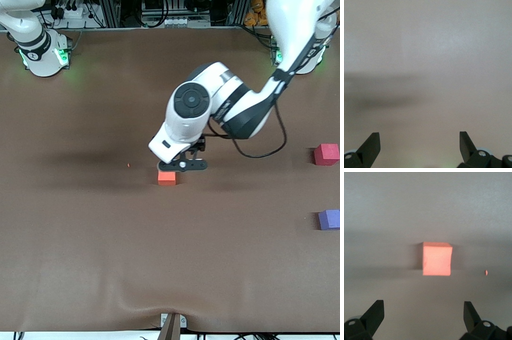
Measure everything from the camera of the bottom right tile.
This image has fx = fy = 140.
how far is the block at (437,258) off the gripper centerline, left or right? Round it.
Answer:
0.02 metres to the right
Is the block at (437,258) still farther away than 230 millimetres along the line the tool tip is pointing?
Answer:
no
